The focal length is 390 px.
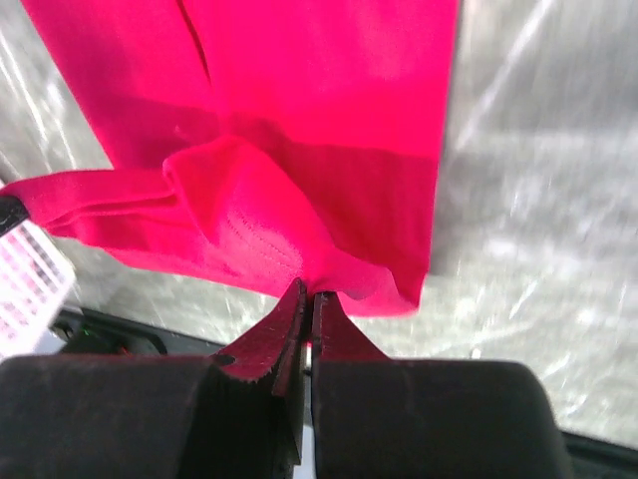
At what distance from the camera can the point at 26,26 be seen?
0.763ft

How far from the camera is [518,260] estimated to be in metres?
0.22

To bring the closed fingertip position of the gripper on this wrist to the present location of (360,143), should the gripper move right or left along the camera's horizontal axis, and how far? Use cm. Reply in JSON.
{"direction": "right", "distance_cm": 2.2}

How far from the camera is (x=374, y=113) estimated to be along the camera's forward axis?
0.609 ft

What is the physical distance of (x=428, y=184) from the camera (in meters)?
0.20

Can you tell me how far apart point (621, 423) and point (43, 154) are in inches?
18.81

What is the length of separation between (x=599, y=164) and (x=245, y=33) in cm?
17.1

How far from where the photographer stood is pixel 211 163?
186 mm

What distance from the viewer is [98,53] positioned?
218 mm

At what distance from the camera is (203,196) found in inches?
7.23

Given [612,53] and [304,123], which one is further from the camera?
[304,123]

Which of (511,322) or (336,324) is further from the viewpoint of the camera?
(511,322)

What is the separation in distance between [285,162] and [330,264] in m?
0.09

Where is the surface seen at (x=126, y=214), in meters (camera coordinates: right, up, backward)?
(-0.105, 0.012, -0.203)

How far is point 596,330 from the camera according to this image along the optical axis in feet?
0.75

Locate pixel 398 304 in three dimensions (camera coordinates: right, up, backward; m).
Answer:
(0.045, -0.042, -0.246)

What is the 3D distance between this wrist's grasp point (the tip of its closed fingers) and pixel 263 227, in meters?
0.04

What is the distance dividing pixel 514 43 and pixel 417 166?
0.07 metres

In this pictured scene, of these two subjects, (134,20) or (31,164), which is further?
(31,164)

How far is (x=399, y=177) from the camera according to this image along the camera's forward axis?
0.666 ft

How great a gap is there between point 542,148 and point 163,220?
0.621ft

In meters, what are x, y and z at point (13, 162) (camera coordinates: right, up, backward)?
(-0.267, 0.064, -0.330)

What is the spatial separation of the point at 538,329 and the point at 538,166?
4.59 inches

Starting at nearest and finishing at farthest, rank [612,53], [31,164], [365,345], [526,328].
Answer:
1. [365,345]
2. [612,53]
3. [526,328]
4. [31,164]

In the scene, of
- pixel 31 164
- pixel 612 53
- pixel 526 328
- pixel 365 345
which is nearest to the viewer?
pixel 365 345

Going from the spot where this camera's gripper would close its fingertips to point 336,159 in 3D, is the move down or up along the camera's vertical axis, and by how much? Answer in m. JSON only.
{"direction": "up", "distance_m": 0.060}

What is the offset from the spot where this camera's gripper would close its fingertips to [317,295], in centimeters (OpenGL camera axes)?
(0.2, 0.0, 2.8)
